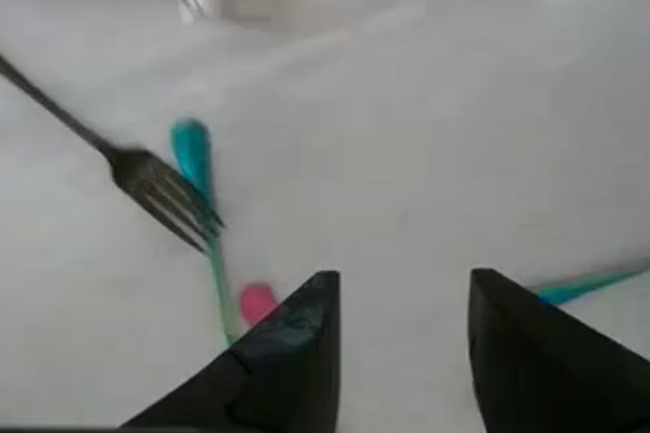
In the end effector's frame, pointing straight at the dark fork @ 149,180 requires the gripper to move down.
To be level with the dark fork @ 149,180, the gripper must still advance 209 millimetres.
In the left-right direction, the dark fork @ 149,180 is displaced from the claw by 108 millimetres left.
